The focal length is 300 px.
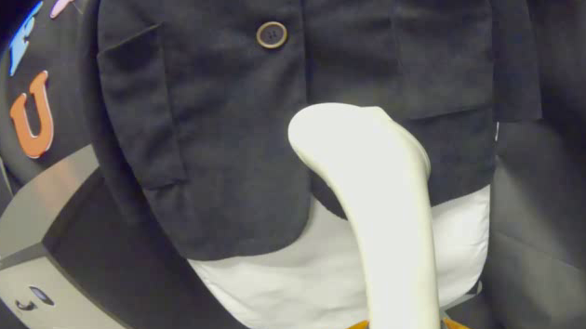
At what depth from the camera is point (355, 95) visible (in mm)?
221

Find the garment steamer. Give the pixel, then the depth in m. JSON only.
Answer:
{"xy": [384, 236], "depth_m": 0.120}

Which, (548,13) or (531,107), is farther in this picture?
(548,13)

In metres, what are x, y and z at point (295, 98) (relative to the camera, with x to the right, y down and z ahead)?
(-0.001, -0.057, 0.222)

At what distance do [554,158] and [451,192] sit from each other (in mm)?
383

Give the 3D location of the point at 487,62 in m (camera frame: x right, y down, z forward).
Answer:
(0.153, -0.108, 0.203)

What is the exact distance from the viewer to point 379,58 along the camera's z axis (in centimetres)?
20.6

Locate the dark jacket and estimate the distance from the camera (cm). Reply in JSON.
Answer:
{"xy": [291, 51], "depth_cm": 21.0}

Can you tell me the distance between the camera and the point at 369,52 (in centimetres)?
20.5

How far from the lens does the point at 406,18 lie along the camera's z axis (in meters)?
0.19

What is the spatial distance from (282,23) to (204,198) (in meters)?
0.17

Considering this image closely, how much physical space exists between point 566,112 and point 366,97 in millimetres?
417

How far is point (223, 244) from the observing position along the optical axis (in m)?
0.26

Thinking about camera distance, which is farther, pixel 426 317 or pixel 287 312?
pixel 287 312

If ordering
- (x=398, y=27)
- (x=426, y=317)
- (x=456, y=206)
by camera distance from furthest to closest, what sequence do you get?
(x=456, y=206)
(x=398, y=27)
(x=426, y=317)

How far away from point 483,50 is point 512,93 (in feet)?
0.21

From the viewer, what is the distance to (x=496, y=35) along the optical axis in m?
0.20

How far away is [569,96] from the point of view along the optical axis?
32.3 cm

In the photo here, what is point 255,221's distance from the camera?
0.825 ft

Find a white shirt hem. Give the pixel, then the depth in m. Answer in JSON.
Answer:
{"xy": [328, 282], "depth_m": 0.286}
